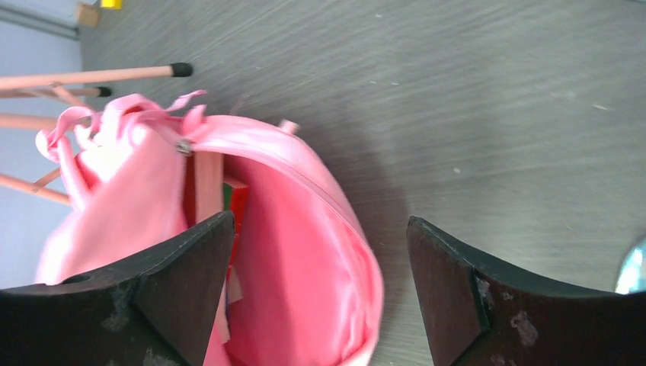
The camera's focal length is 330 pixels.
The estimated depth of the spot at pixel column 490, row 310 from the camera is 0.075 m.
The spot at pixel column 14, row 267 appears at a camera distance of 0.627 m.
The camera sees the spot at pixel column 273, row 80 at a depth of 0.366 m.
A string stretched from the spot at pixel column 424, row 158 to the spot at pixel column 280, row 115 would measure 0.168 m.
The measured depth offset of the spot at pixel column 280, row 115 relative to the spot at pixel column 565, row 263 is 0.143 m.
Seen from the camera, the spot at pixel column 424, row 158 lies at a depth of 0.272 m.
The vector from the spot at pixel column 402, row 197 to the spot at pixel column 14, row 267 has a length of 0.762 m.
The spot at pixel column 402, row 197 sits 0.285 m from the camera.
